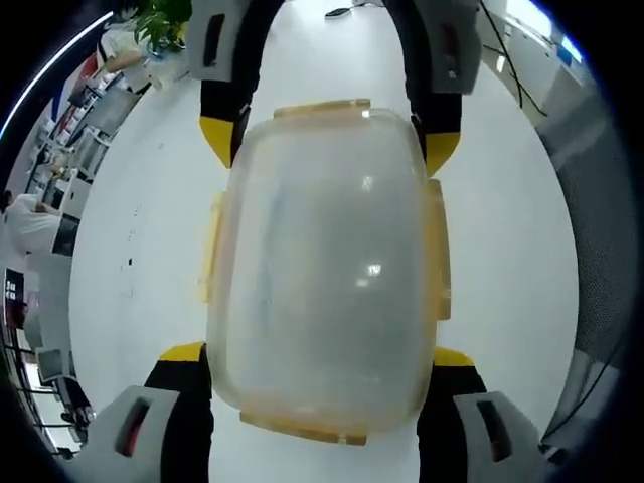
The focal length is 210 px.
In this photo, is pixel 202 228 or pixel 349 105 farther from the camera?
pixel 202 228

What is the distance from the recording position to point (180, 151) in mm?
249

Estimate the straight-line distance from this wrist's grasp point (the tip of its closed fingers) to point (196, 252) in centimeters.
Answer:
14.8

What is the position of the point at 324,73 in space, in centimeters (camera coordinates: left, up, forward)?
(-0.8, 24.4, 22.3)

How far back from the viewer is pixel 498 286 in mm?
125

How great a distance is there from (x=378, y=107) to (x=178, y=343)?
1.093 ft

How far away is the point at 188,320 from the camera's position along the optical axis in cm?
17.8

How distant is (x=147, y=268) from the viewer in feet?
0.689

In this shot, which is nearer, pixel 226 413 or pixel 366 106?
pixel 366 106

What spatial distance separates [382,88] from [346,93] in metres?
0.046

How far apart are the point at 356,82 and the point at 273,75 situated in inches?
5.54

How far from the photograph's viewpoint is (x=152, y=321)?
0.623ft

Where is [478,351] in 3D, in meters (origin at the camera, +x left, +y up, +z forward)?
(-0.125, -0.080, 0.117)

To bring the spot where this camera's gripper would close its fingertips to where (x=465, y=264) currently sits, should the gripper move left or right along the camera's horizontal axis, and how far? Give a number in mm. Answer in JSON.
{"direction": "right", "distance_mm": 116}

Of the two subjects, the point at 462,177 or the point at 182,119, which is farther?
the point at 182,119

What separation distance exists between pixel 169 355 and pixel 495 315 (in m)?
0.216

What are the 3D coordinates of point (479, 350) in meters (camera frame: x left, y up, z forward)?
(-0.126, -0.079, 0.117)

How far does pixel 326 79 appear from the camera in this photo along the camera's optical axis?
21.8cm

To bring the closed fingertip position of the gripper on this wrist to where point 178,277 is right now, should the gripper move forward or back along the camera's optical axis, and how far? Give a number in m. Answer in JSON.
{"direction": "forward", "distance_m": 0.068}

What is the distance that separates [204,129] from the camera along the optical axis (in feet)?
0.289

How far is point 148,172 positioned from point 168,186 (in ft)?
0.342

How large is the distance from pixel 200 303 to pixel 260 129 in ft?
0.528

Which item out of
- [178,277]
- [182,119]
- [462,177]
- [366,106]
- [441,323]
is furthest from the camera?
[182,119]

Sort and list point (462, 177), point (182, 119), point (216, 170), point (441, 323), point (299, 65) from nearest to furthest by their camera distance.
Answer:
point (441, 323), point (462, 177), point (216, 170), point (299, 65), point (182, 119)

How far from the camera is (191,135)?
25.3cm

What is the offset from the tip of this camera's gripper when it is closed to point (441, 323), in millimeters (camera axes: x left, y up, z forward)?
(-92, -4, 6)

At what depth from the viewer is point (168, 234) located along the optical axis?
0.211 meters
